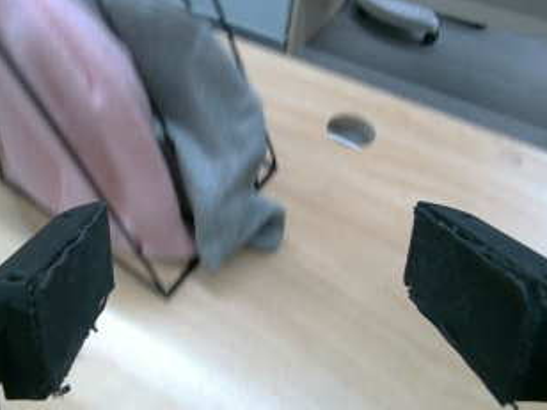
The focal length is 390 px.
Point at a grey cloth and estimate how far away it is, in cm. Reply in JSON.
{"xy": [203, 94], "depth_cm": 23.6}
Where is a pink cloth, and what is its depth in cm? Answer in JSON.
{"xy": [68, 54], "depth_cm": 17.6}
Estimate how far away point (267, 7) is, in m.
1.441
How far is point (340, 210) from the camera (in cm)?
33.1
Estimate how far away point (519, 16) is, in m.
1.069
